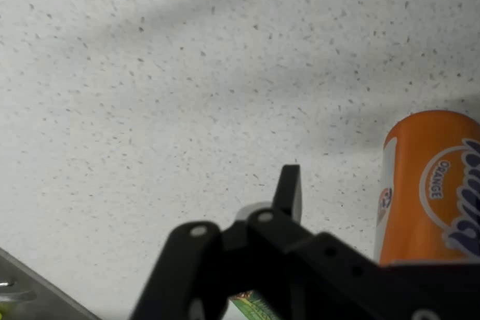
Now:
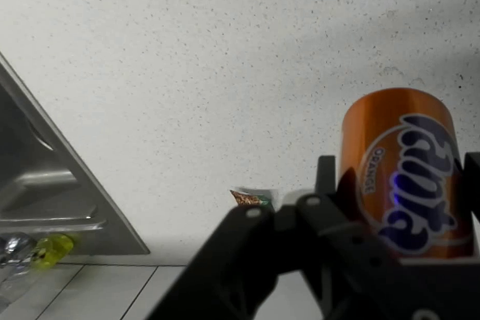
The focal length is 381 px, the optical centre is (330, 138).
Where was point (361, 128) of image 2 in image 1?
moved
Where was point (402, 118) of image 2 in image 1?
moved
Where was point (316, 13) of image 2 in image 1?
out of view
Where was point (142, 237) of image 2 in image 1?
[89, 309]
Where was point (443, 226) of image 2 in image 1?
moved
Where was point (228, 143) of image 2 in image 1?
[186, 195]
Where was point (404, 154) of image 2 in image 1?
moved
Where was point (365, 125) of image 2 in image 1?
moved
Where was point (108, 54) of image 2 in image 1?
out of view
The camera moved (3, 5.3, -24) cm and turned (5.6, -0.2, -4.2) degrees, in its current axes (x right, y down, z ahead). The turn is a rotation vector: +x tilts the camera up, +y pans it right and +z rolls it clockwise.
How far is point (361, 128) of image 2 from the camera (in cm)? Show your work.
Same point in image 1: it moved, so can't triangulate
Depth by eye ≈ 16.2 cm
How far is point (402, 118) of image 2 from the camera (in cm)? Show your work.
Same point in image 1: it moved, so can't triangulate
Depth by eye ≈ 15.7 cm
